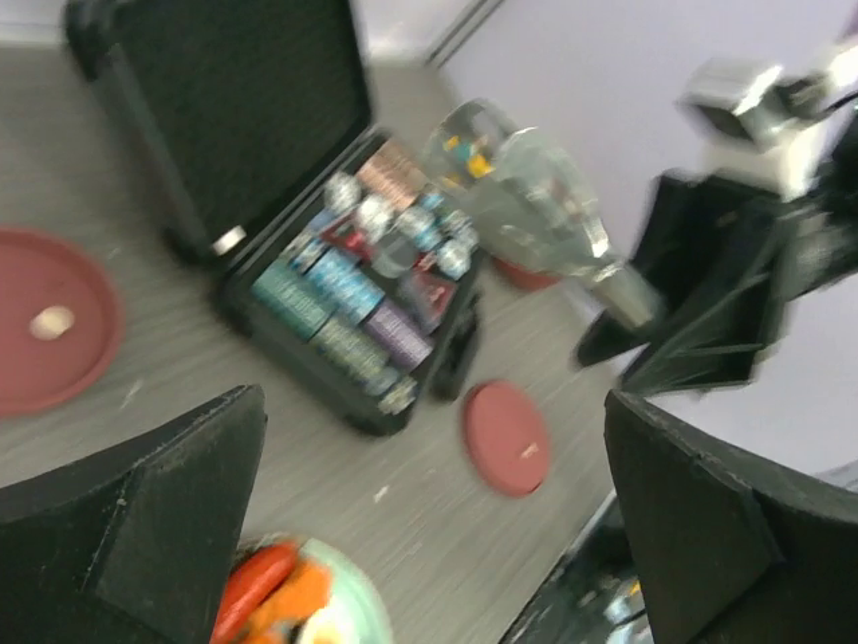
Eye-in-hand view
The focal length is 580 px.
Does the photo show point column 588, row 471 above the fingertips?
No.
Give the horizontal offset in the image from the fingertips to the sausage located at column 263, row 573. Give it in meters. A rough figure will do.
Approximately 0.13 meters left.
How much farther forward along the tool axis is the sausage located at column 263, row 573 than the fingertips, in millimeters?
50 millimeters along the approach axis.
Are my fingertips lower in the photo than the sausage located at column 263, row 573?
No.
